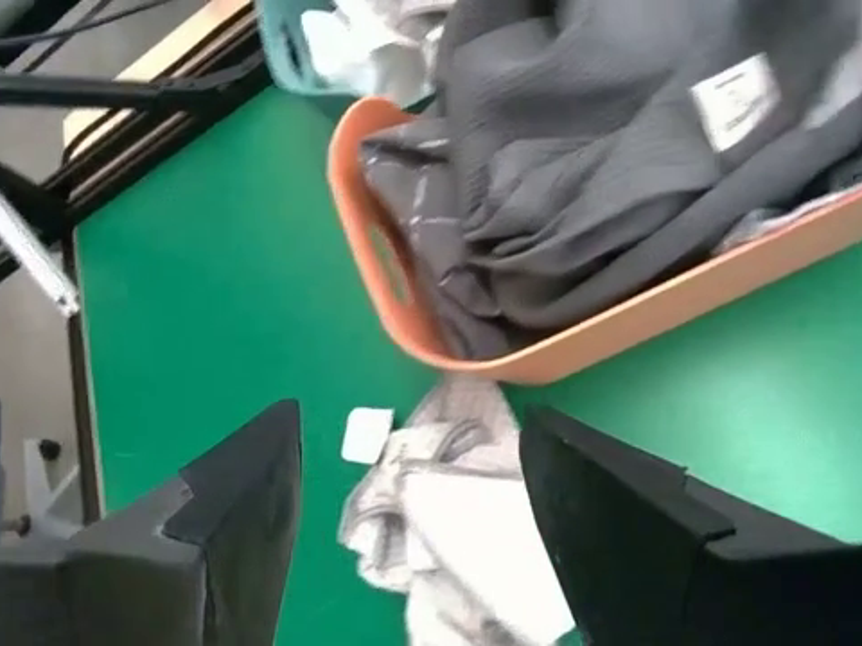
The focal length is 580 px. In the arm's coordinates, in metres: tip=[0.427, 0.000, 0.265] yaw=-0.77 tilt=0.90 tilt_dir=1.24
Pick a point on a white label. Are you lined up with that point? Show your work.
White label: pixel (735, 96)
Going straight down, the gripper lands at: (598, 531)
Error right in the image ≈ 0.091 m
Error up in the image ≈ 0.142 m
Image right, in the arm's axes = (cos(yaw), sin(yaw)) = (cos(-0.77), sin(-0.77)) = (0.718, -0.696)
Image up, in the arm's axes = (-sin(yaw), cos(yaw)) = (0.696, 0.718)
Move = error right × image right + error up × image up = 0.091 × (0.718, -0.696) + 0.142 × (0.696, 0.718) = (0.164, 0.039) m
New position = tip + move = (0.427, 0.000) + (0.164, 0.039) = (0.591, 0.039) m
Length of the move = √(0.164² + 0.039²) = 0.169 m
Lined up (within 0.02 m)? 0.169 ≥ 0.02, so no
